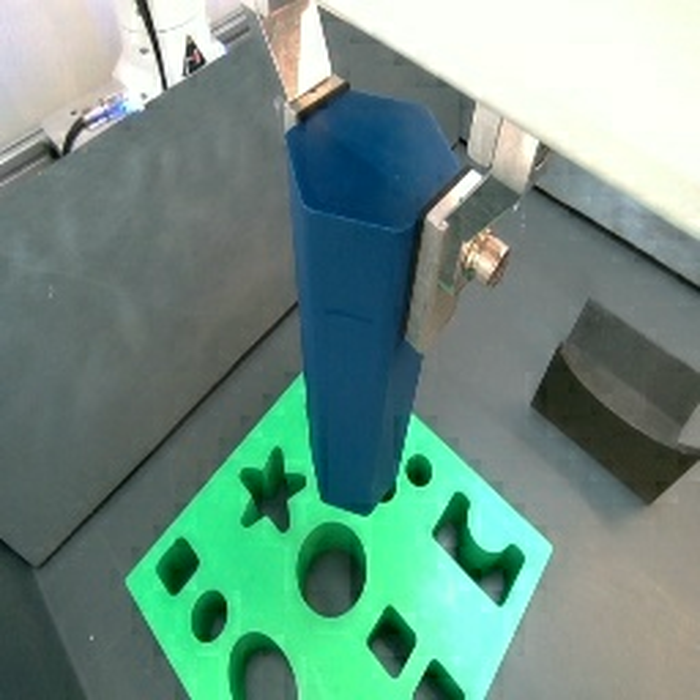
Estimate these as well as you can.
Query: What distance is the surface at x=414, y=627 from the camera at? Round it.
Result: Estimated at 29 centimeters.
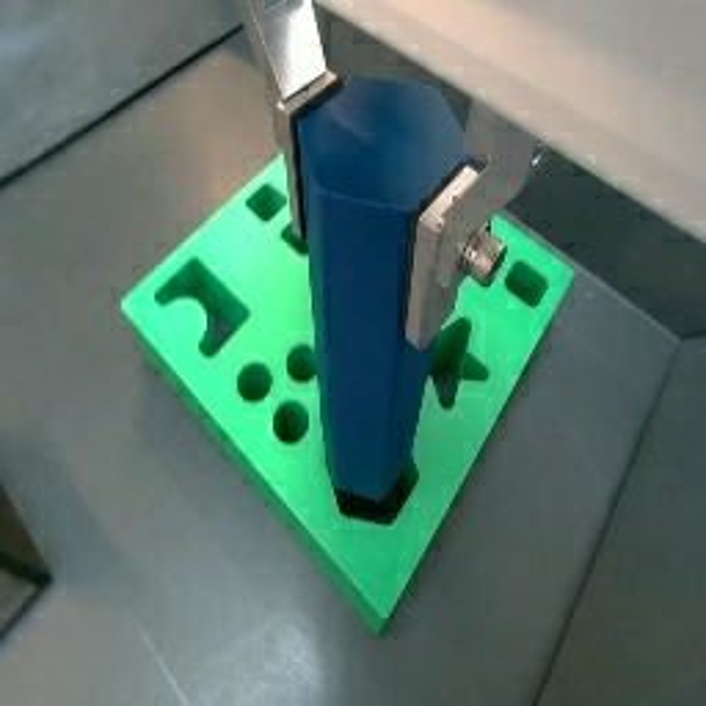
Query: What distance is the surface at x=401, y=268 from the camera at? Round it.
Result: Estimated at 12 centimeters.
